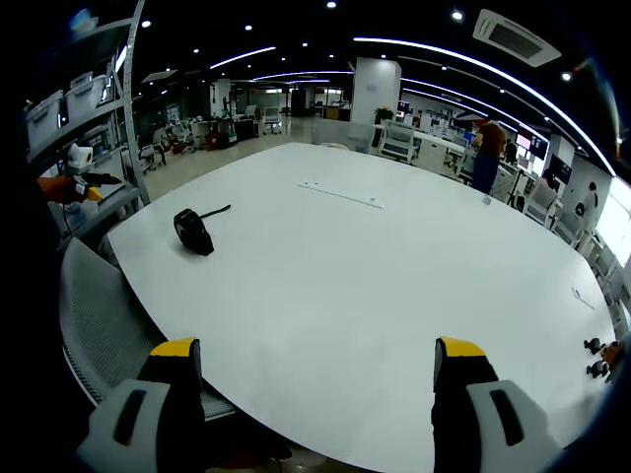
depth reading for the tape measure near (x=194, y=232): 36.9cm
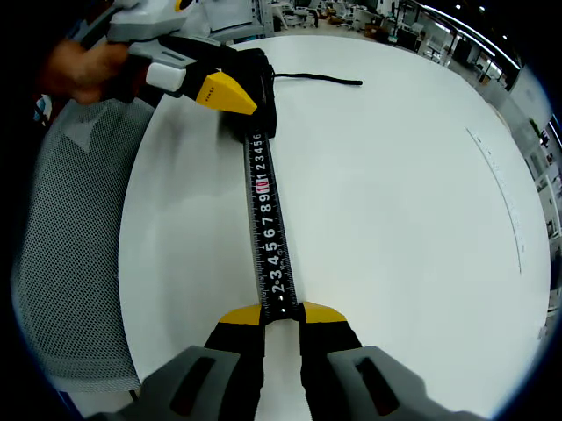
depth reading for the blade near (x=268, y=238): 12.8cm
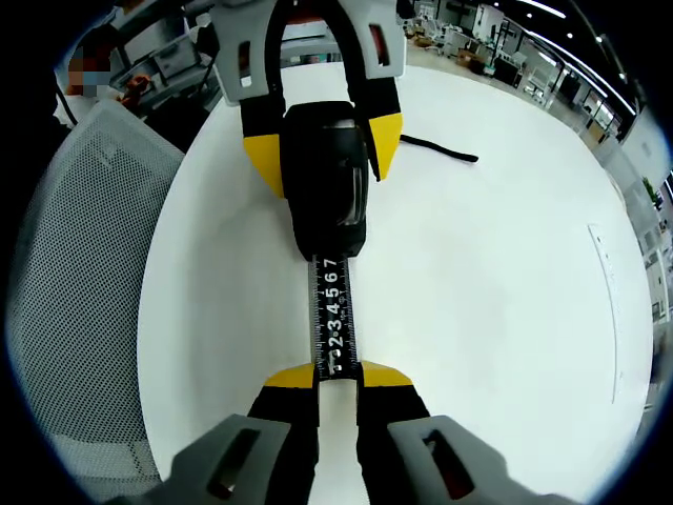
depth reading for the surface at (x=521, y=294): 13.8cm
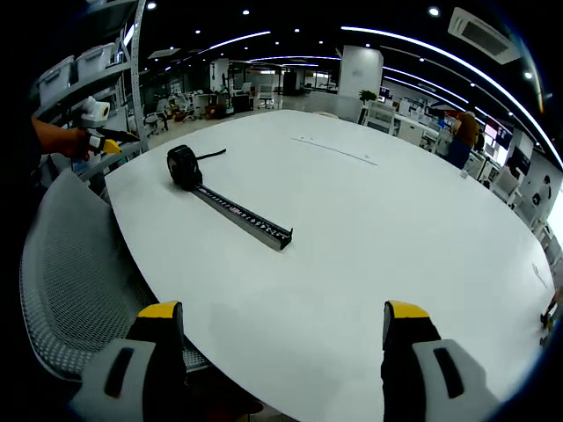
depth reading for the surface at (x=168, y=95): 391.9cm
